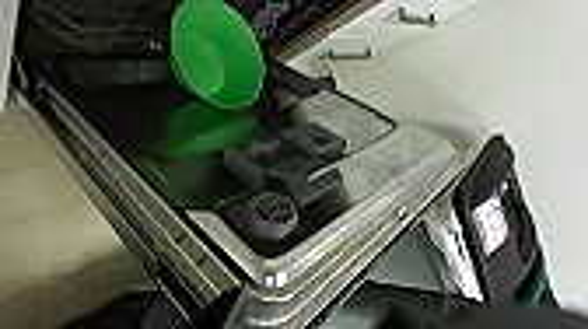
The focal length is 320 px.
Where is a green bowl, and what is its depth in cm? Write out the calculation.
Pixel: (218, 57)
Edge pixels: (173, 54), (260, 54)
Size in the image = 260 − 173 = 87 px
Real size ≈ 18.2 cm
Distance = focal length × real size / size in the image = 320 × 18.2 / 87 = 66.9 cm
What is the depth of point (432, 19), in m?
0.918
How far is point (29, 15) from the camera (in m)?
0.552
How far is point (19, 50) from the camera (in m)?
0.544
